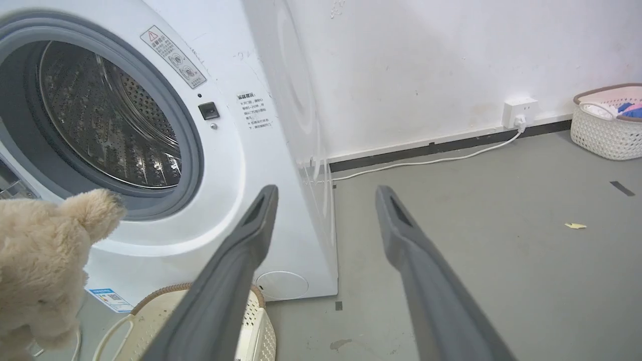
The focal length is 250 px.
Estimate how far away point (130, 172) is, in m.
0.544
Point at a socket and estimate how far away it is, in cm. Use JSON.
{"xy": [524, 106], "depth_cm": 80.8}
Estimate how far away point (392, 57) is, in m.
0.759
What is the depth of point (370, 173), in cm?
95.5
